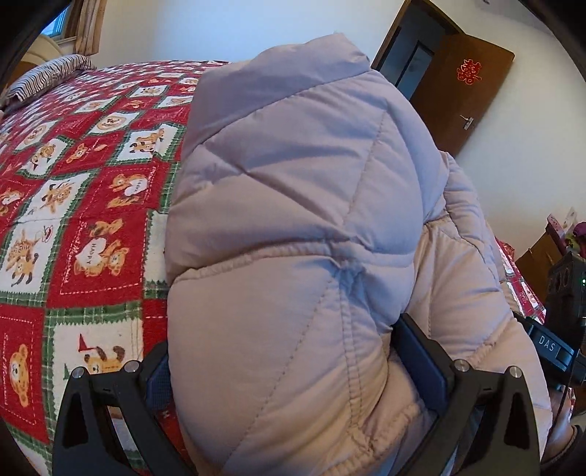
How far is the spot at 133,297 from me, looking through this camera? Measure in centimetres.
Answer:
About 10.5 centimetres.
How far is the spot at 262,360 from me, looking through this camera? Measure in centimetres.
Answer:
About 6.2 centimetres.
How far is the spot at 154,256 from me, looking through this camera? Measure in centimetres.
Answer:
About 12.7 centimetres.
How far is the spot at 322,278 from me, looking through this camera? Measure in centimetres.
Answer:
About 7.1 centimetres.
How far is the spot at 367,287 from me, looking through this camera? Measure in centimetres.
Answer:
About 7.6 centimetres.
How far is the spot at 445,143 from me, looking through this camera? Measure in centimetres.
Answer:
About 171.2 centimetres.
